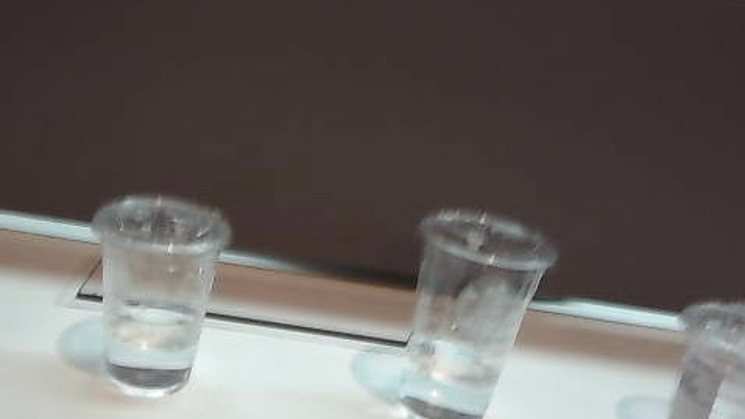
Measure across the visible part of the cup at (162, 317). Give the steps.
Actual size ≈ 14.4 cm
Edge pixels: (162, 197), (162, 394)
Apparent size = 394 − 197 = 197 px
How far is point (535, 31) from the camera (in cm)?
65.6
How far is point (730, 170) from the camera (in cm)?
70.2
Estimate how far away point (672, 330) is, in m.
0.790
